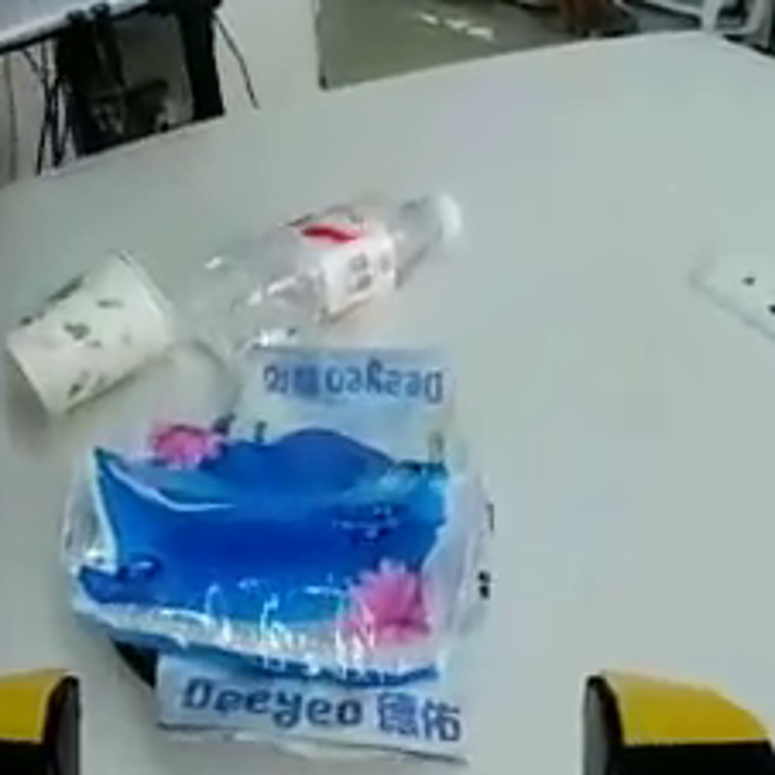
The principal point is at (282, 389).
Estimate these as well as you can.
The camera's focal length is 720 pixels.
Prompt: how far is the cup from the camera along each axis (x right, y down, z forward)? give three numbers in metres.
Response: [-0.117, -0.010, 0.361]

Prompt: In metres, what is the displacement from the camera's optical center to the packets? Use the axes x right, y down, z forward.
Response: [-0.011, 0.064, 0.248]

